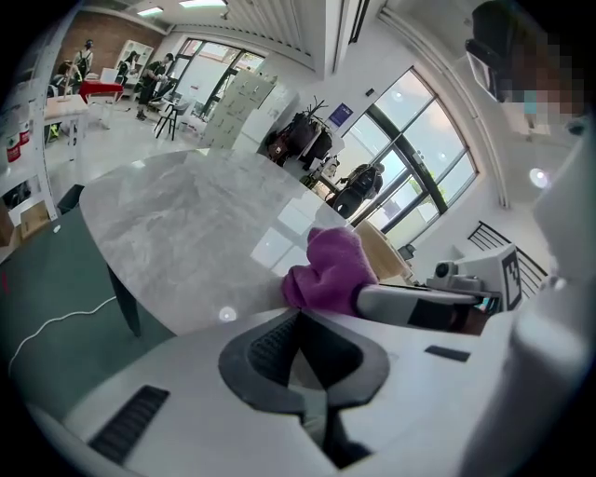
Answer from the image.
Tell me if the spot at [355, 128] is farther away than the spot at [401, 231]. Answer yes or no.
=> no
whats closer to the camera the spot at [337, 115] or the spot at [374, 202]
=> The nearer one is the spot at [337, 115].
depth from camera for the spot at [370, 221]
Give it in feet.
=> I'd say 12.0 ft.
